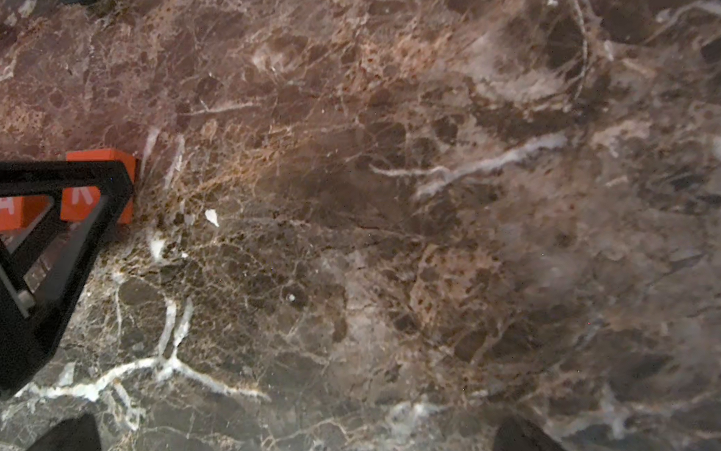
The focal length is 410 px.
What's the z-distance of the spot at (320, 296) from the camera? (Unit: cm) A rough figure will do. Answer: ~15 centimeters
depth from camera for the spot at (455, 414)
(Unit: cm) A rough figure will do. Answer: ~14 centimeters
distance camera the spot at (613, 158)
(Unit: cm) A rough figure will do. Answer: ~14 centimeters
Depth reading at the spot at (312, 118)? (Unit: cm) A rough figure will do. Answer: ~16 centimeters
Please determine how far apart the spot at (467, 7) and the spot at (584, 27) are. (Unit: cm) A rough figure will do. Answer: ~4 centimeters
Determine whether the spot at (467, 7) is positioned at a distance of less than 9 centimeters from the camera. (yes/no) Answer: No
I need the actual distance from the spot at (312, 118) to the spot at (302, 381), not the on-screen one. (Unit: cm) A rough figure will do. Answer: ~9 centimeters
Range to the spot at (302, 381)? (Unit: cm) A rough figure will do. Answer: ~15 centimeters
